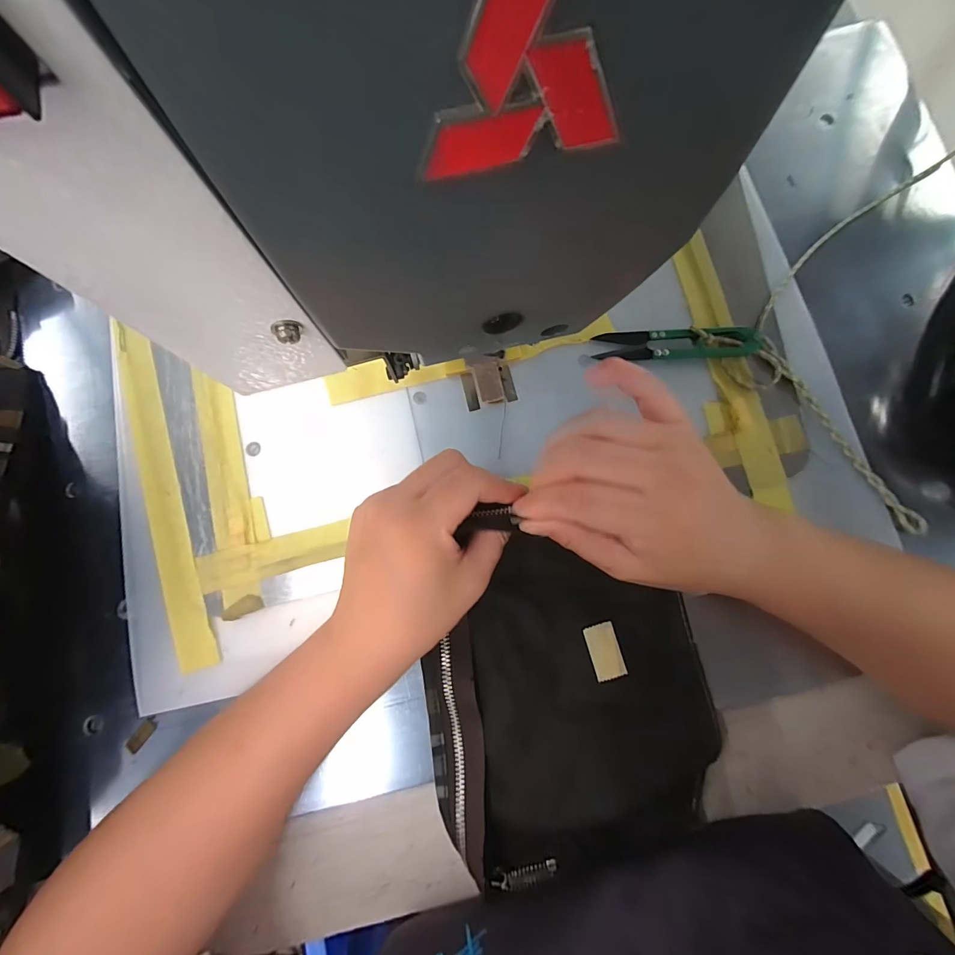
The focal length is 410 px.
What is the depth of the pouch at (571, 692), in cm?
24.6
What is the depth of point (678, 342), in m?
0.269
